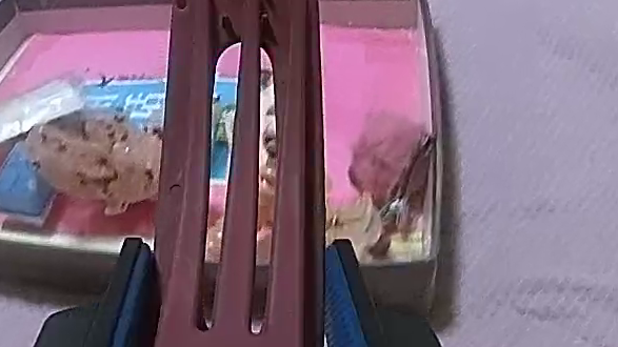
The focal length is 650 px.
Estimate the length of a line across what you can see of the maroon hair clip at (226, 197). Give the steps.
Real size ≈ 3.0 cm
Edge pixels: (160, 195), (323, 202)
Size in pixels = √((323 − 160)² + (202 − 195)²) = 163 px
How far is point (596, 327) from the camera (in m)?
0.226
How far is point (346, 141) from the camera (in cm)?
34.3
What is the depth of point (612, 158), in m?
0.293
